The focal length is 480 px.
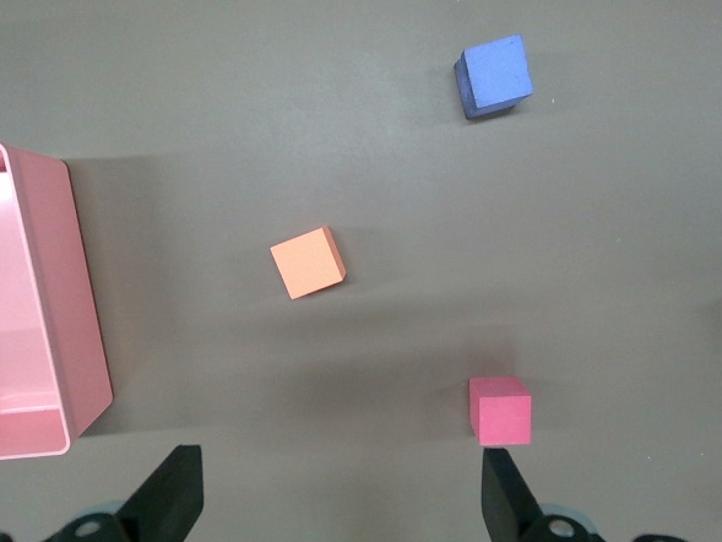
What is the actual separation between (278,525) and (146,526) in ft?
1.899

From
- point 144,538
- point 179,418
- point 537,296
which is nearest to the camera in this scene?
point 144,538

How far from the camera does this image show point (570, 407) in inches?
23.00

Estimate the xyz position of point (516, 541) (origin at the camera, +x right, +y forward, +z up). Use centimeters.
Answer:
(3.7, 11.1, -6.5)

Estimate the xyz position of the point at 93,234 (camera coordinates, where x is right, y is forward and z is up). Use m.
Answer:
(-0.316, 0.569, 0.043)

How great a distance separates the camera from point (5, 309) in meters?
0.582

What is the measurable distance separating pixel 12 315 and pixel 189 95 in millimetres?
344

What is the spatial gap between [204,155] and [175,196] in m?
0.059

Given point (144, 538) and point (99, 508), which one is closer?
point (144, 538)

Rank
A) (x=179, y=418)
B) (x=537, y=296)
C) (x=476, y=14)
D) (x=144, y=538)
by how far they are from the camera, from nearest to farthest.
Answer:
1. (x=144, y=538)
2. (x=476, y=14)
3. (x=537, y=296)
4. (x=179, y=418)

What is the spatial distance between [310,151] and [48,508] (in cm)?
57.8

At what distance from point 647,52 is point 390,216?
338mm

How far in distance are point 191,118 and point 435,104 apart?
0.906 feet

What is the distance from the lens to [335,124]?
21.27 inches

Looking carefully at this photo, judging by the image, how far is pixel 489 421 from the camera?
0.528 meters

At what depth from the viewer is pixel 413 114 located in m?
0.536

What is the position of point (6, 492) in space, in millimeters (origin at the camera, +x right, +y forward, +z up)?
(-463, 626, -290)

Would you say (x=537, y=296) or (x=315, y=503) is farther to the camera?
(x=315, y=503)

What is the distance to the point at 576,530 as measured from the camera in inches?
3.93

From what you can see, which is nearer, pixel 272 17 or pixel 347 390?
pixel 272 17

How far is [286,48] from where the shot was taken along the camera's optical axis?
0.529 meters

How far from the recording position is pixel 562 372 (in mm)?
577

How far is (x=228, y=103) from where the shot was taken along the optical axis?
1.773 feet
